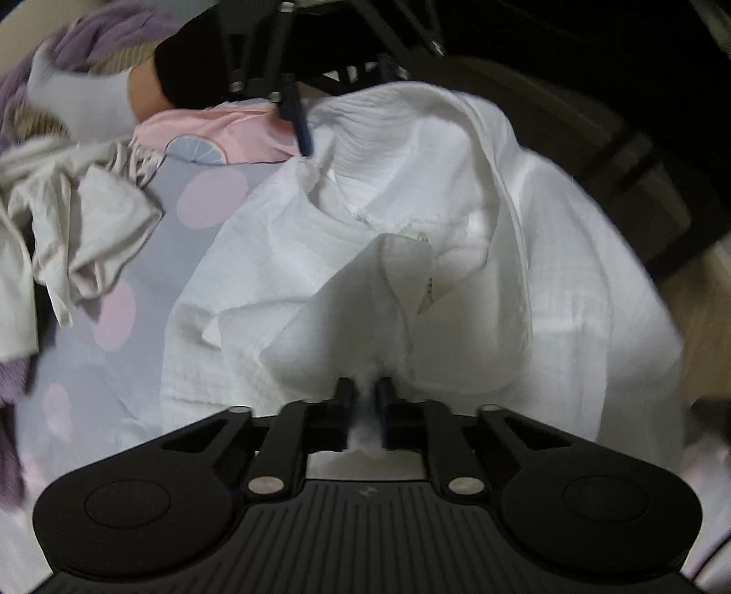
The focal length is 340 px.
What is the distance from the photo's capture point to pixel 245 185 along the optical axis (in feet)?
0.79

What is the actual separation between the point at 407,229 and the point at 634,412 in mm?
203

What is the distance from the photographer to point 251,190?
9.36 inches

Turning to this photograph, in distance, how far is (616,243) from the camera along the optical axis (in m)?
0.20

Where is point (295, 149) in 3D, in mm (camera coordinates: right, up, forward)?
(-55, 119, 239)

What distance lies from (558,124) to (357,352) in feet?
4.27

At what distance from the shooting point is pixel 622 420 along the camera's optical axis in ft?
0.57

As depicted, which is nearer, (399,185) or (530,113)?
(399,185)

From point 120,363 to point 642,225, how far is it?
4.646ft

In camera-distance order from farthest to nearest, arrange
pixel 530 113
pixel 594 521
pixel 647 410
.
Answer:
1. pixel 530 113
2. pixel 647 410
3. pixel 594 521

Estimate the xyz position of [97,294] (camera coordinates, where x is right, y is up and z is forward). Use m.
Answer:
(-0.245, 0.009, 0.237)

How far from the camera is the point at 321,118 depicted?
21.6 cm

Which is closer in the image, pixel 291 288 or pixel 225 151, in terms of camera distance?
pixel 291 288

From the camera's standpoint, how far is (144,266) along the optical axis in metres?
0.24

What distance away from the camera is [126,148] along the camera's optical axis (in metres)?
0.25

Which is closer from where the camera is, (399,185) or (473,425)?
(473,425)

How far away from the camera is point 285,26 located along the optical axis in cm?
16.0

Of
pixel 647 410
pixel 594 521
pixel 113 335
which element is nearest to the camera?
pixel 594 521

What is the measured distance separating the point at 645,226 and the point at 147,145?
1.39 m

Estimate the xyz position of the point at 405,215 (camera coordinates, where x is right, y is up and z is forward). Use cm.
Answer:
(2.4, 5.6, 20.8)

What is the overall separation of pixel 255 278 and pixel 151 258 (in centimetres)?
11.6

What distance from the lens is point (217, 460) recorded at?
6.4cm

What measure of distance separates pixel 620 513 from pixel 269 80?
0.27 m
